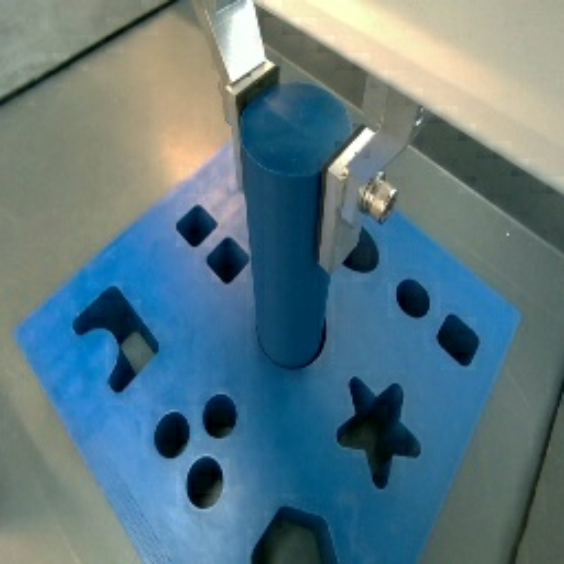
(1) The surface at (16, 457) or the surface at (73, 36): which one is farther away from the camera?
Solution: The surface at (73, 36)
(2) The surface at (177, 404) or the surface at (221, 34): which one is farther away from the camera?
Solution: The surface at (177, 404)
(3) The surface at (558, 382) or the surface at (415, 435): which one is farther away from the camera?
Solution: The surface at (558, 382)
